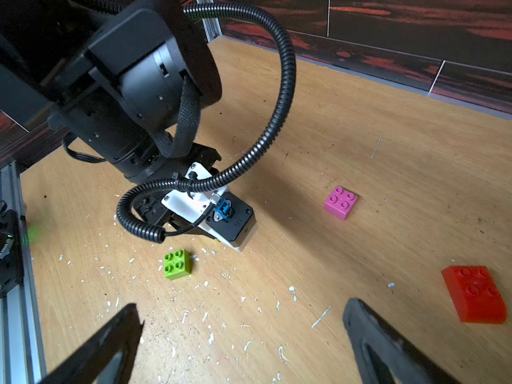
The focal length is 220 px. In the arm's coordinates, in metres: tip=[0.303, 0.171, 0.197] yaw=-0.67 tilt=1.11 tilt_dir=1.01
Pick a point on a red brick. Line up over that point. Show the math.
Red brick: pixel (472, 294)
Where the gripper would land: (274, 341)
Error right in the image ≈ 0.196 m
Error up in the image ≈ 0.033 m
Image right, in the arm's axes = (cos(yaw), sin(yaw)) = (cos(-0.67), sin(-0.67)) = (0.784, -0.621)
Image up, in the arm's axes = (-sin(yaw), cos(yaw)) = (0.621, 0.784)
Move = error right * image right + error up * image up = 0.196 * (0.784, -0.621) + 0.033 * (0.621, 0.784) = (0.174, -0.096) m
New position = tip + move = (0.303, 0.171) + (0.174, -0.096) = (0.477, 0.075) m
Length of the move = sqrt(0.174^2 + (-0.096)^2) = 0.199 m
Lined up to begin with (within 0.02 m)? 0.199 >= 0.02, so no
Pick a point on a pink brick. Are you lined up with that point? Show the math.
Pink brick: pixel (340, 202)
Where the gripper would land: (274, 341)
Error right in the image ≈ 0.105 m
Error up in the image ≈ 0.147 m
Image right, in the arm's axes = (cos(yaw), sin(yaw)) = (cos(-0.67), sin(-0.67)) = (0.784, -0.621)
Image up, in the arm's axes = (-sin(yaw), cos(yaw)) = (0.621, 0.784)
Move = error right * image right + error up * image up = 0.105 * (0.784, -0.621) + 0.147 * (0.621, 0.784) = (0.174, 0.050) m
New position = tip + move = (0.303, 0.171) + (0.174, 0.050) = (0.477, 0.221) m
Length of the move = sqrt(0.174^2 + 0.050^2) = 0.181 m
Lined up (within 0.02 m)? 0.181 >= 0.02, so no
